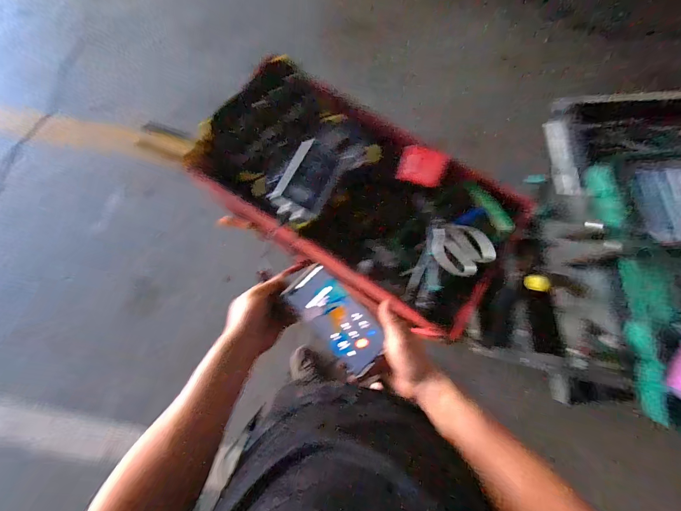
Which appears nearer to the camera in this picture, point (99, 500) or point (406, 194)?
point (99, 500)

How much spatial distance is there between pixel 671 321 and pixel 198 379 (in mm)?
734

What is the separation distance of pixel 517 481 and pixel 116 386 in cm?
62.2

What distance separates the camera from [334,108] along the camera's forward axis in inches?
26.39

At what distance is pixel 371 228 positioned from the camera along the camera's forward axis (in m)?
0.66

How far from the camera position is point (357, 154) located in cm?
66.6

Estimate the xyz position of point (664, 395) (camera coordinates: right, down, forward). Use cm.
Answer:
(50.5, 21.8, 47.8)

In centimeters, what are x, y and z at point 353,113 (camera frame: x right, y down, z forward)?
(2.9, -31.0, 66.8)

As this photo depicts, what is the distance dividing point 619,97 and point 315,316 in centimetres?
84.6

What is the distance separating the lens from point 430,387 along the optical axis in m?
0.39

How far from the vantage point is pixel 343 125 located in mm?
666

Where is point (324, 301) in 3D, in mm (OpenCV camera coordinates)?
(-24, 68, 459)

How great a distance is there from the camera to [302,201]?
2.085 feet

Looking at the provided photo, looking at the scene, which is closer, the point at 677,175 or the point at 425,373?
the point at 425,373

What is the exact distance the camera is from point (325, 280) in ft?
1.54

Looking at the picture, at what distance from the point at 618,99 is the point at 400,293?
67.0 cm

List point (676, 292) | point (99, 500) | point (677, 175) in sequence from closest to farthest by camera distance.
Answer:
point (99, 500), point (676, 292), point (677, 175)

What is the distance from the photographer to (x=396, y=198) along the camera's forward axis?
66.4 cm

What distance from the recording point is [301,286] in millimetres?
467

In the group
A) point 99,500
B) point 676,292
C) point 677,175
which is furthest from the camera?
point 677,175

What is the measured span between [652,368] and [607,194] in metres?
0.30

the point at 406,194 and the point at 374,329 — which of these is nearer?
the point at 374,329
